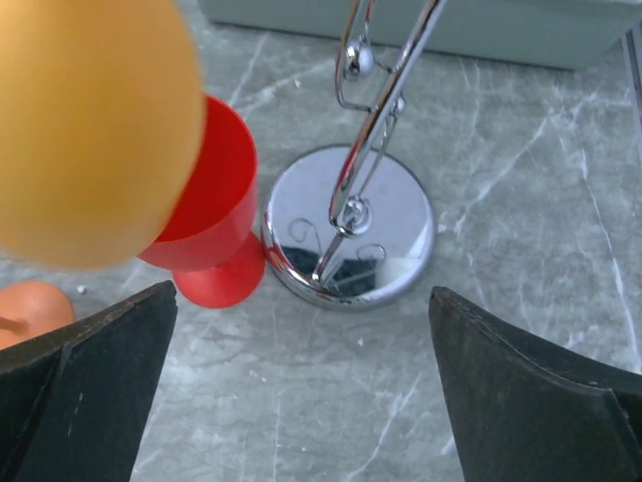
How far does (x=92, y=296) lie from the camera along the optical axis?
0.340m

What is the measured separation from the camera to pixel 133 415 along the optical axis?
0.380 feet

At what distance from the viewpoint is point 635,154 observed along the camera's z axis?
1.388ft

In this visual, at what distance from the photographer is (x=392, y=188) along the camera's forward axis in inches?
14.63

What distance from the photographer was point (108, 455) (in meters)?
0.102

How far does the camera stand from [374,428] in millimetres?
323

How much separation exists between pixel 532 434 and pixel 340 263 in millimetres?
269

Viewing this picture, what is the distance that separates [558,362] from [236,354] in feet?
0.924

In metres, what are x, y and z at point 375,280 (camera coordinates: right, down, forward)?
(0.043, 0.031, 0.343)

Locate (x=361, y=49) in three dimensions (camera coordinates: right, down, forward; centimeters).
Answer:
(1.5, -7.0, 15.9)

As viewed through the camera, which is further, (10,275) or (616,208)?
(616,208)

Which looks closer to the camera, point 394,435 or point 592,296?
point 394,435

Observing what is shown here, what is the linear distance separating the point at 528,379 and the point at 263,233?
0.951 feet

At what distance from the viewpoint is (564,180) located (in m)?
0.407

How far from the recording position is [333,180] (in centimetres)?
36.8

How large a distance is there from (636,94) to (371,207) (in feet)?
1.131

